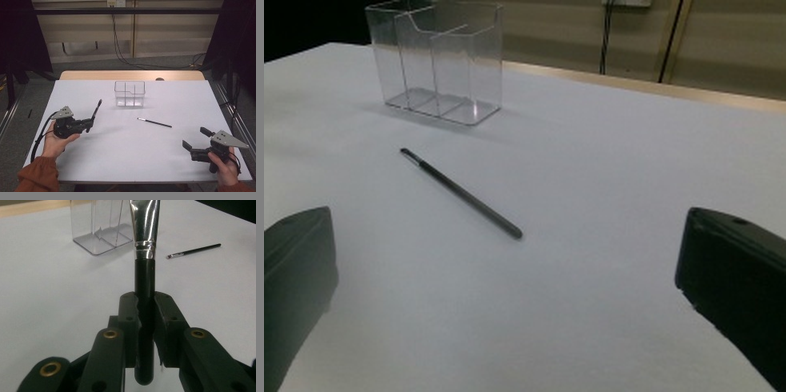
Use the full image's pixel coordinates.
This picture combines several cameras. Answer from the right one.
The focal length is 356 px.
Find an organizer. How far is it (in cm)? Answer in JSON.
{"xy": [439, 62], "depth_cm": 32.5}
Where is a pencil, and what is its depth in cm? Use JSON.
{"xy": [460, 193], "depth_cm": 25.7}
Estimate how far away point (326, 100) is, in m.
0.42
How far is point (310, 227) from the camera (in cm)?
7.7
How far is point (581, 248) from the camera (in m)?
0.21
